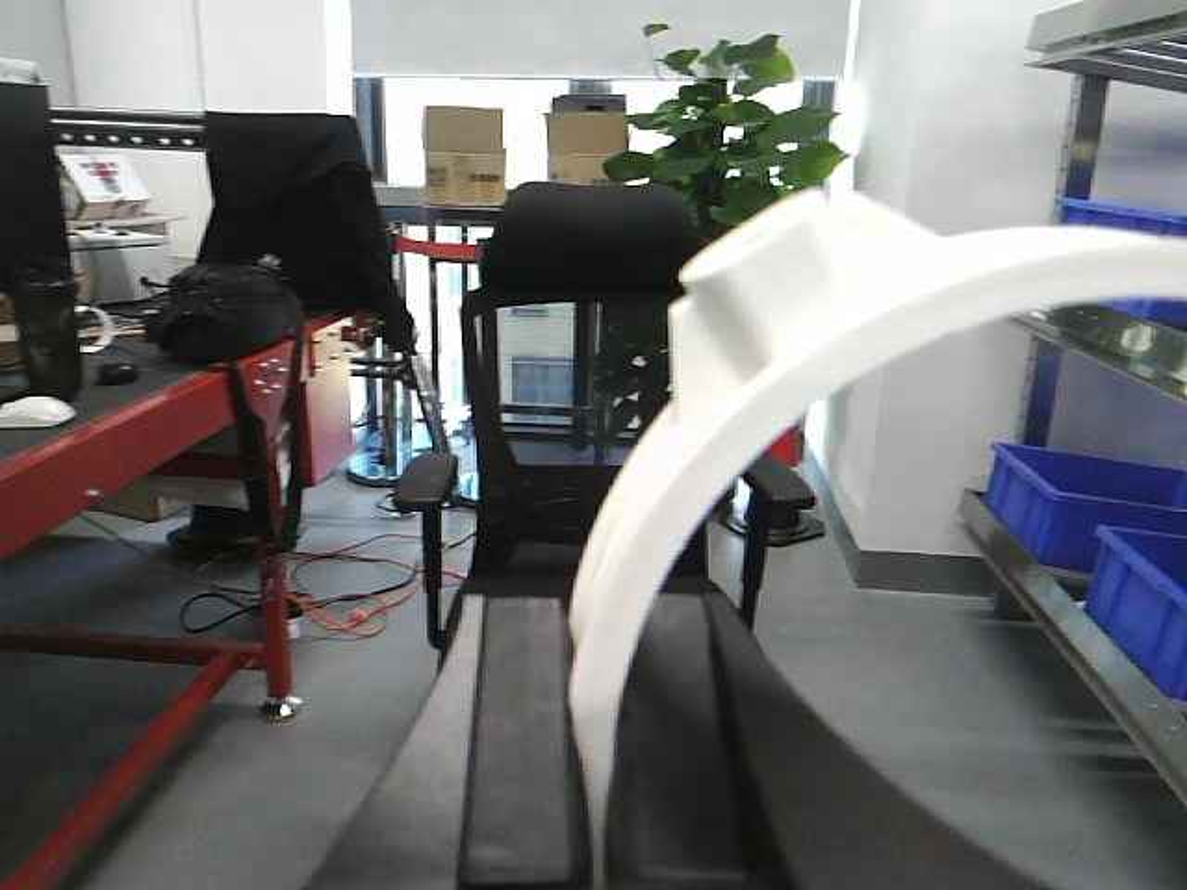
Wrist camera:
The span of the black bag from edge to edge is 17 centimetres.
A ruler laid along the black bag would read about 28 centimetres.
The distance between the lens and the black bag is 160 centimetres.
